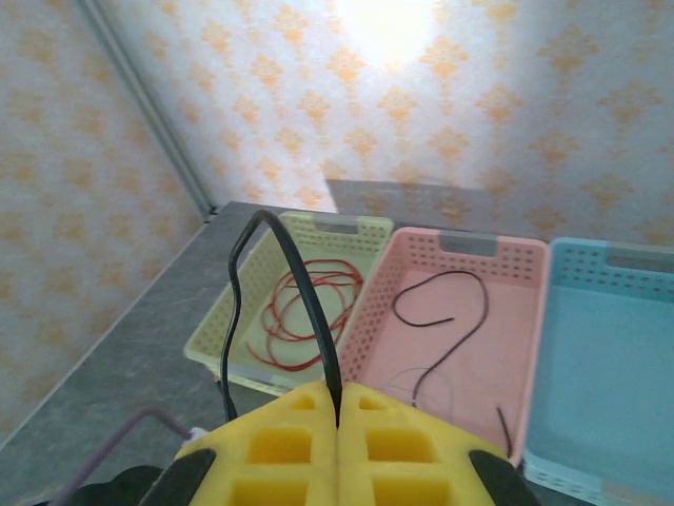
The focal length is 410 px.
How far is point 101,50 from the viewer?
71.9cm

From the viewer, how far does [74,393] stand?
2.107 feet

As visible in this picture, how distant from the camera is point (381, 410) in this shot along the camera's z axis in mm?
77

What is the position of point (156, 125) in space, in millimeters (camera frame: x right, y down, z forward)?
(-368, -246, 815)

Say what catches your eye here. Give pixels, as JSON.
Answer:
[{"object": "held black cable", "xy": [293, 259]}]

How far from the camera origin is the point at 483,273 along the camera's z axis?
23.49 inches

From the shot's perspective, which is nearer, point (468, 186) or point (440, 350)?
point (440, 350)

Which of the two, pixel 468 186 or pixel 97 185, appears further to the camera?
pixel 97 185

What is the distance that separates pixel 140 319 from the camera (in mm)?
728

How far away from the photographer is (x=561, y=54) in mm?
467

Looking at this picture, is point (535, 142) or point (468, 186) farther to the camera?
point (468, 186)

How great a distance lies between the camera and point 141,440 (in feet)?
1.823

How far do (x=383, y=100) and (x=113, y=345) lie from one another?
60.0 centimetres

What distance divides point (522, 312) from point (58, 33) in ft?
2.719

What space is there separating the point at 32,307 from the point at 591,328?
84.8 cm

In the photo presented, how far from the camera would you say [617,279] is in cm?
52.5

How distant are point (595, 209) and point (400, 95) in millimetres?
321

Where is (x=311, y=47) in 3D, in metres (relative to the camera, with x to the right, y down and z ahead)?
(-0.044, -0.293, 0.595)
